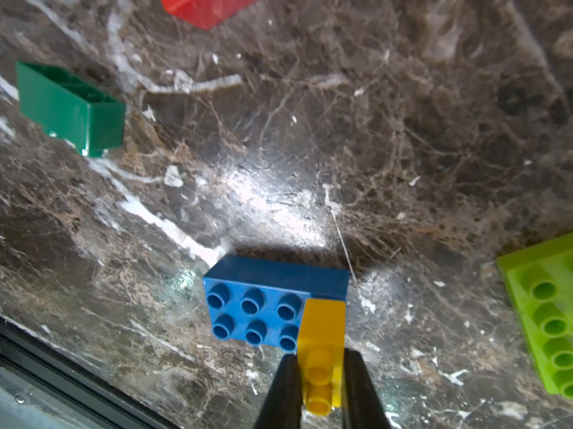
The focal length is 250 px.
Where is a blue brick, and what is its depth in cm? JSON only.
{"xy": [259, 293], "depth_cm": 10.7}
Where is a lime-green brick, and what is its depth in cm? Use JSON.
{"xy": [563, 282], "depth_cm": 9.0}
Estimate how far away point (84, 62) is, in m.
0.105
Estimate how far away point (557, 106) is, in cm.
8.0
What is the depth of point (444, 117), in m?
0.087
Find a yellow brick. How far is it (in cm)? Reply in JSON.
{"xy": [321, 334], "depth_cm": 8.6}
